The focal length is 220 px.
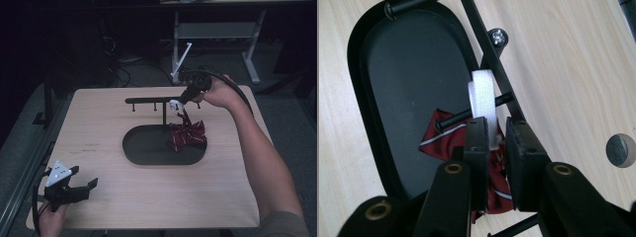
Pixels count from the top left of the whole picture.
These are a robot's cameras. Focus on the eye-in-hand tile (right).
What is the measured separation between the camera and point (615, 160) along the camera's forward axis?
318 mm

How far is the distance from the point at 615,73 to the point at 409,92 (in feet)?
0.990

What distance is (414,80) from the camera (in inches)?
11.50

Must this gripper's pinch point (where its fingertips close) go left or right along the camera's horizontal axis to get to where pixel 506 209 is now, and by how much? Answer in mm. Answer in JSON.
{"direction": "right", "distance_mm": 31}

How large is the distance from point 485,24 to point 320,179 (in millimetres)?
307

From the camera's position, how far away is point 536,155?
2.82 inches

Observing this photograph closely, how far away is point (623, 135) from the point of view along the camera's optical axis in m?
0.317

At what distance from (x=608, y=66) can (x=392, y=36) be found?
31.7 centimetres

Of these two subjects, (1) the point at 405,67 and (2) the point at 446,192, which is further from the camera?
(1) the point at 405,67

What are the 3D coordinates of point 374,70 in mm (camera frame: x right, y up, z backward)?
(-139, 65, -290)

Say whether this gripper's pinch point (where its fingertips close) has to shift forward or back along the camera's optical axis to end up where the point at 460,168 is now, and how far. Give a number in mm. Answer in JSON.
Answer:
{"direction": "back", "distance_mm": 44}

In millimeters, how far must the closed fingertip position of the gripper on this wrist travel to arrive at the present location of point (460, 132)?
171

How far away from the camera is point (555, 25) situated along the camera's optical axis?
322 mm

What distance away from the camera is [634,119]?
1.044 ft

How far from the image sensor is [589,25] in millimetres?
327

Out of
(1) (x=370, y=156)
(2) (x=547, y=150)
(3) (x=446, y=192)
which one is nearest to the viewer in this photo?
(3) (x=446, y=192)

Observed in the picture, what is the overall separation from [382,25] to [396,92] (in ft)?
0.321

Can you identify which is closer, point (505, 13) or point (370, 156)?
point (370, 156)

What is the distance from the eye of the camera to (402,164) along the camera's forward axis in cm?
28.0

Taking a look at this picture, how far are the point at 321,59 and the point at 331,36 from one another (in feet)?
0.113

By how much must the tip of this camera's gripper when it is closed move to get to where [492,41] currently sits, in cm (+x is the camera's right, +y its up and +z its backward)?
(0.1, 4.9, -0.6)

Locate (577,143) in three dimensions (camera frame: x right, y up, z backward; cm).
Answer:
(14.2, -3.6, -30.7)

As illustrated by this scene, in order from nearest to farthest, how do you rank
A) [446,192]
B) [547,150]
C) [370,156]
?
[446,192]
[370,156]
[547,150]

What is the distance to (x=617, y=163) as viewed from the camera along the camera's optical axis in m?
0.316

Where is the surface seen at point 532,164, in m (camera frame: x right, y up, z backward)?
(0.018, -0.015, -0.072)

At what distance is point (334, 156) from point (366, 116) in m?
0.065
